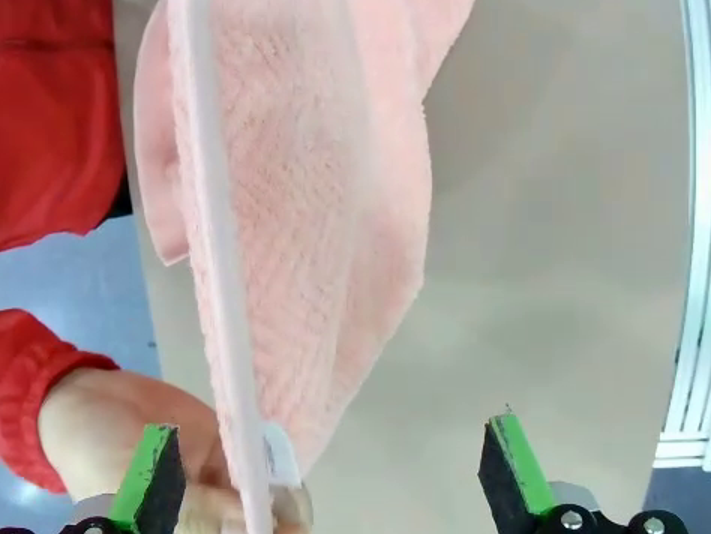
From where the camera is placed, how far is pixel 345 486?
2.082 ft

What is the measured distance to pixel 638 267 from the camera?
19.12 inches

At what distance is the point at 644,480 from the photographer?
54.1cm

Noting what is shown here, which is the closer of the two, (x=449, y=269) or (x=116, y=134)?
(x=449, y=269)

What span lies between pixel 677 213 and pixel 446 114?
245mm

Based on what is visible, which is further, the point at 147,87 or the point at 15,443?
the point at 147,87

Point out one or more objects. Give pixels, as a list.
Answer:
- small white label (282, 455)

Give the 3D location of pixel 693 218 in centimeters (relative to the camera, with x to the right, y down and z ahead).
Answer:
(41.7, -6.2, 58.1)

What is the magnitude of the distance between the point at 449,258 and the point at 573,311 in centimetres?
13.7

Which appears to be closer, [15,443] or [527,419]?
[15,443]

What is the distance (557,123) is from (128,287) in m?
1.577

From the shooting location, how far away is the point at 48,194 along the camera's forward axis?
524 mm

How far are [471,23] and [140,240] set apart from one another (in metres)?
0.439

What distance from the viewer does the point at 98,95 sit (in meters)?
0.544

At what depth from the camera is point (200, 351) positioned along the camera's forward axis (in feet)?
2.070

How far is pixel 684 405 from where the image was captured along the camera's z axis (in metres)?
0.649

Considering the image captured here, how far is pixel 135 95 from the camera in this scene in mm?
515

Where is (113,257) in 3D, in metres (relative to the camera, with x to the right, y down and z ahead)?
(-0.810, -0.036, 1.700)
